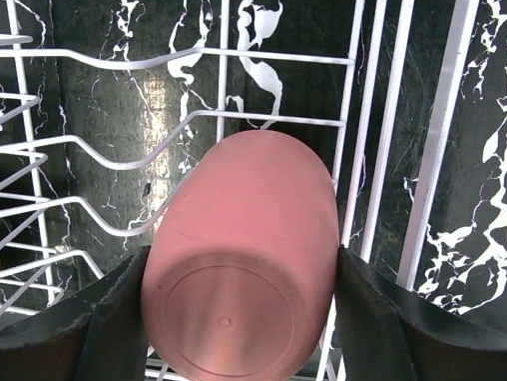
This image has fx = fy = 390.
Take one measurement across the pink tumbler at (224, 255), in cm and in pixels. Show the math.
True span ≈ 5.6 cm
Endpoints: (155, 237), (334, 284)
Span in pixels = √((334 − 155)² + (284 − 237)²) = 185 px
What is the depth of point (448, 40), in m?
0.196
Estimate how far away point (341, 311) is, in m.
0.129
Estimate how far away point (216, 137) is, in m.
0.226
